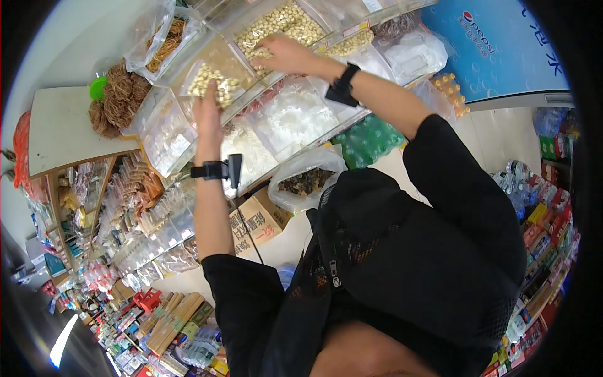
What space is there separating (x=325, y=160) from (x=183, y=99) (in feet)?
1.736

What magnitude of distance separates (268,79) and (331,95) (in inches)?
9.00

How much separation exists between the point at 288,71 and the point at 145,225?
3.515 feet

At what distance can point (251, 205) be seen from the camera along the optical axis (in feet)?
2.494

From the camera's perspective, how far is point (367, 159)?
83.3cm

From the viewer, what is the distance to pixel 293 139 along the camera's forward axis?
0.729 metres

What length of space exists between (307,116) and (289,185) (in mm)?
316

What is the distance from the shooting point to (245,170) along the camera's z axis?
30.76 inches

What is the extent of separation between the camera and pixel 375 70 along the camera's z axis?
626mm

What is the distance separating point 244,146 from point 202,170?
477 mm

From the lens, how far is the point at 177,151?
0.531 meters

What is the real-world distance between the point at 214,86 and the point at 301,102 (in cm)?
44.3

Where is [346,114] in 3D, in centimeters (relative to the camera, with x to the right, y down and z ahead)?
(20.9, -26.4, 66.6)

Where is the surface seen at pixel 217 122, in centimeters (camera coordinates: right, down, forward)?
(-14.4, -12.5, 35.0)

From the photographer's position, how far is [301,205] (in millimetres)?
776

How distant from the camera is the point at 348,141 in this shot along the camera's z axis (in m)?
0.827

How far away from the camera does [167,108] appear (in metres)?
0.486

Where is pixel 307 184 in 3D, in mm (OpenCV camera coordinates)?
(68, -4, 802)
